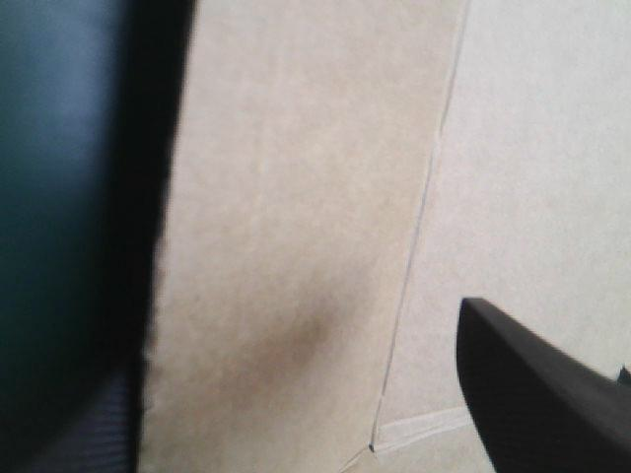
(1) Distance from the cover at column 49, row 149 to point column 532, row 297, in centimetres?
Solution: Estimated: 19.6 centimetres.
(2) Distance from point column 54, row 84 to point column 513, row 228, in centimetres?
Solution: Estimated: 16.5 centimetres.
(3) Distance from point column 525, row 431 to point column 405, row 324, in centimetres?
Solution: Estimated: 8.8 centimetres.
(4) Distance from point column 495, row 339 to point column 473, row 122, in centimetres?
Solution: Estimated: 9.0 centimetres.
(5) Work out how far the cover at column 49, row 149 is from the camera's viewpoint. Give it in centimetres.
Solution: Around 9.7 centimetres.
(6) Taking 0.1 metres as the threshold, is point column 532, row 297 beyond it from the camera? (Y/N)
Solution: Y
